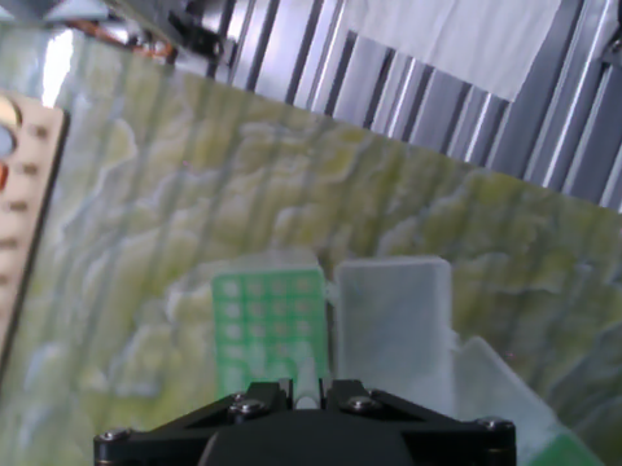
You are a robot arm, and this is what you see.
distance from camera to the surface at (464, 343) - 58.0 cm
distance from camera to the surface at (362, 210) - 57.2 cm
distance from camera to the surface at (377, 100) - 56.4 cm
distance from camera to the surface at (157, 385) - 59.3 cm
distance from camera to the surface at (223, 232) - 57.5 cm
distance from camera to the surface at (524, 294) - 57.9 cm
